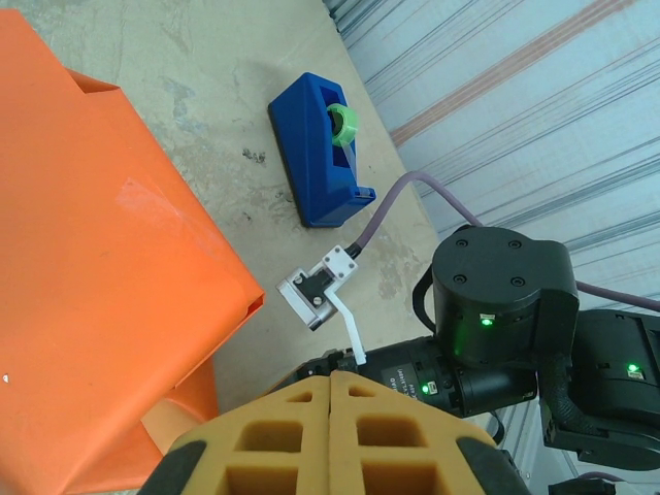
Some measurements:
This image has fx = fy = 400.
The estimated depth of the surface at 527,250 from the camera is twenty-one centimetres.
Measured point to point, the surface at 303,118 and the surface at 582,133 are forty-four centimetres apart.
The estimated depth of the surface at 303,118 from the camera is forty-two centimetres.
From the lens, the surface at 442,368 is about twenty-four centimetres away.
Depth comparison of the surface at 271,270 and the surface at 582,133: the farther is the surface at 582,133.
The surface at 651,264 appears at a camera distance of fifty-nine centimetres.
